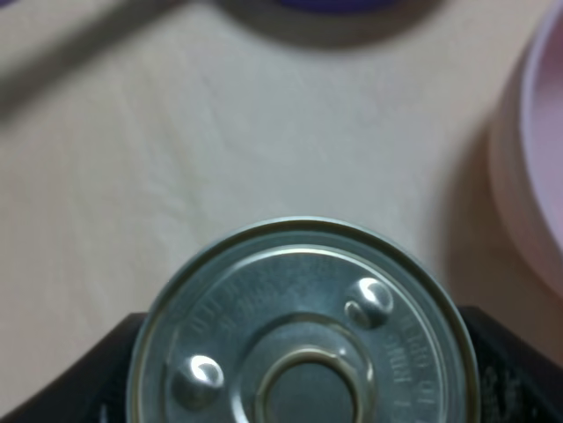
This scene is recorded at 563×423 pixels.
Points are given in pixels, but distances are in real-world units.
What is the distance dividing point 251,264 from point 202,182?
0.126 m

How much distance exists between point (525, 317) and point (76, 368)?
191 millimetres

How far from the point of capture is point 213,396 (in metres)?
0.089

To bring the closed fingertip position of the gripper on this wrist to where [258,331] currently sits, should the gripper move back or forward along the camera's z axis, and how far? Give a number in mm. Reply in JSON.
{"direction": "back", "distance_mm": 27}

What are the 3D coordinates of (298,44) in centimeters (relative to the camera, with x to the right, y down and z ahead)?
(0.8, -7.4, 23.3)

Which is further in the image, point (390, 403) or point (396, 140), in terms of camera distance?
point (396, 140)

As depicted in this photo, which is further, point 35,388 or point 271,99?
point 271,99

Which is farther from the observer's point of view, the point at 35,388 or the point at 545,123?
the point at 545,123

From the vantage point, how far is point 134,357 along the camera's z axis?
94 millimetres

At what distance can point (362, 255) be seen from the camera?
100mm

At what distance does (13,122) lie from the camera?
0.214m

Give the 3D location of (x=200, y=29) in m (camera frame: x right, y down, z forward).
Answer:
(-0.034, -0.079, 0.229)

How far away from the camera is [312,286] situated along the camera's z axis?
9.6cm

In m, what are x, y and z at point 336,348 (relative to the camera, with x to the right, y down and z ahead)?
(0.010, 0.023, 0.091)

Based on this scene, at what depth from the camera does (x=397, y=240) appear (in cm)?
22.2

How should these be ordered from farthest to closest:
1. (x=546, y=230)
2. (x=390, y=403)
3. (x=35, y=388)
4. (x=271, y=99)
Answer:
(x=271, y=99) > (x=35, y=388) > (x=546, y=230) > (x=390, y=403)

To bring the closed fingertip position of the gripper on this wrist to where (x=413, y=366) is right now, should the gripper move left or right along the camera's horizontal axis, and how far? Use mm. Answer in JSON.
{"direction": "right", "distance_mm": 19}

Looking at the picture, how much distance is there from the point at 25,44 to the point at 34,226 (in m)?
0.075

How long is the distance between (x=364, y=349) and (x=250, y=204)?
0.132 meters

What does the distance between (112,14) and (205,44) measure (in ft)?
0.133

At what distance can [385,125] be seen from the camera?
0.230m

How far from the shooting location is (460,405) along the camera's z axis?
0.094 metres

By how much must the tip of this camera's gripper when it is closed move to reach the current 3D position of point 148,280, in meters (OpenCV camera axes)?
(-0.057, -0.005, 0.090)

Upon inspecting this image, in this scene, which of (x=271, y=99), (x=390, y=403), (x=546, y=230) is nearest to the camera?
(x=390, y=403)

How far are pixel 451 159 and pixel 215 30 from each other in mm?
116

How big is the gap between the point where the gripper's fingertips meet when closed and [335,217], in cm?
10.7

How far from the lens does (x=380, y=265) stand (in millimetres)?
99
